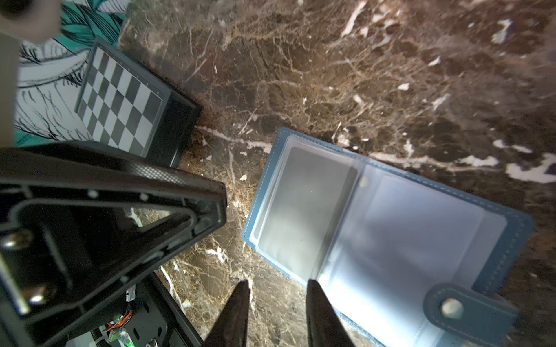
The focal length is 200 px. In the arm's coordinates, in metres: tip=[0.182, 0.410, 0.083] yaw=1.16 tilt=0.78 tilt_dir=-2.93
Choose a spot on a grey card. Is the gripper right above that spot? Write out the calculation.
Grey card: pixel (301, 210)
Spot straight below the gripper: (314, 262)
Offset right in the image ≈ -0.008 m
Offset up in the image ≈ 0.037 m
Image right, in the arm's axes = (cos(yaw), sin(yaw)) = (cos(1.16), sin(1.16)) = (0.399, 0.917)
Image up, in the arm's axes = (-sin(yaw), cos(yaw)) = (-0.917, 0.399)
Move = offset right × image right + offset up × image up = -0.008 × (0.399, 0.917) + 0.037 × (-0.917, 0.399) = (-0.037, 0.007) m
Target = tip + move = (0.182, 0.410) + (-0.037, 0.007) = (0.145, 0.417) m
Distance to move = √((-0.037)² + 0.007²) = 0.038 m
Lined up (within 0.02 m)? 0.038 ≥ 0.02, so no
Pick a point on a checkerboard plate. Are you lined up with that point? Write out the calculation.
Checkerboard plate: pixel (120, 98)
Spot straight below the gripper: (314, 262)
Offset right in the image ≈ -0.246 m
Offset up in the image ≈ 0.175 m
Image right, in the arm's axes = (cos(yaw), sin(yaw)) = (cos(1.16), sin(1.16)) = (0.399, 0.917)
Image up, in the arm's axes = (-sin(yaw), cos(yaw)) = (-0.917, 0.399)
Move = offset right × image right + offset up × image up = -0.246 × (0.399, 0.917) + 0.175 × (-0.917, 0.399) = (-0.259, -0.156) m
Target = tip + move = (0.182, 0.410) + (-0.259, -0.156) = (-0.077, 0.254) m
Distance to move = √((-0.259)² + (-0.156)²) = 0.302 m
Lined up (within 0.02 m)? 0.302 ≥ 0.02, so no
